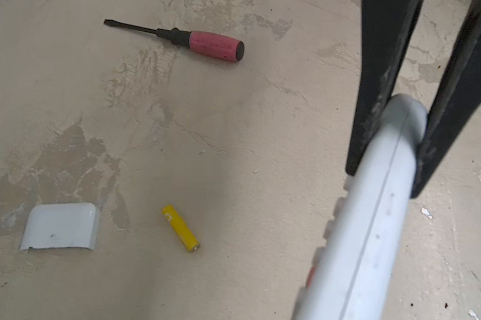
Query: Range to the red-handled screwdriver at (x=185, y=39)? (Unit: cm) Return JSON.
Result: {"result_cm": 37.3}
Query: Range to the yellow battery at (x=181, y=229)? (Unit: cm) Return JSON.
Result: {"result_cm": 28.9}
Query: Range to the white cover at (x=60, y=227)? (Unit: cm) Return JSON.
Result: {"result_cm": 28.4}
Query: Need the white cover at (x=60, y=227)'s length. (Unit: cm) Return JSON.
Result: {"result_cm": 5.6}
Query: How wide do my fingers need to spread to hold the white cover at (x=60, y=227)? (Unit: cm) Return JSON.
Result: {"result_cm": 3.5}
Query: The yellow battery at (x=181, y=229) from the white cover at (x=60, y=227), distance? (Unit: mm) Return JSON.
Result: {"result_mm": 95}
